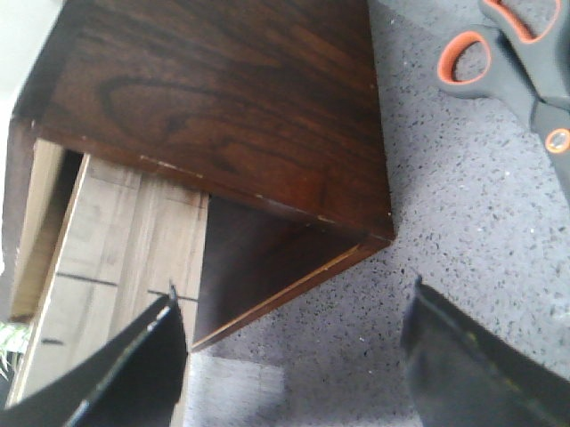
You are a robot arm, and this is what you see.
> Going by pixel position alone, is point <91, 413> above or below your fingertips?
below
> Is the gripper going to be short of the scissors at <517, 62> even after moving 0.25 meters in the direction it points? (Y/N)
N
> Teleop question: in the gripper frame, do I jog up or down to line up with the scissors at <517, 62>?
up
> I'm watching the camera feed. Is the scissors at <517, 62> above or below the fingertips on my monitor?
above
